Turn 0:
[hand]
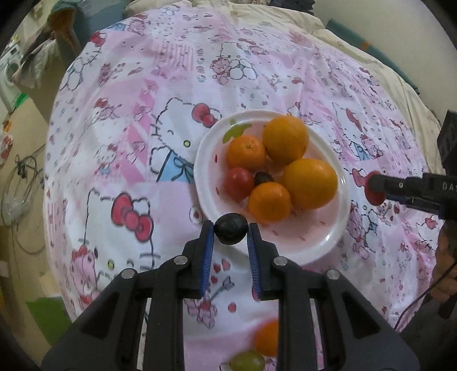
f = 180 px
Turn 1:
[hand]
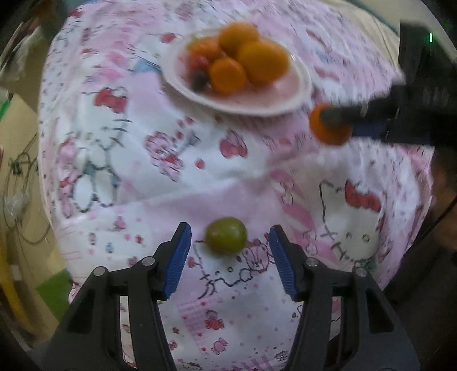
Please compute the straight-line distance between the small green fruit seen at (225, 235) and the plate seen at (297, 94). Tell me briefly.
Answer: They're about 18.4 centimetres apart.
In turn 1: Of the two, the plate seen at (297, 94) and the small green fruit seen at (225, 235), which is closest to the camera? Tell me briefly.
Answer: Should be the small green fruit.
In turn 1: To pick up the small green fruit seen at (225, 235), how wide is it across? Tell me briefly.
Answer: Just about 3.2 centimetres.
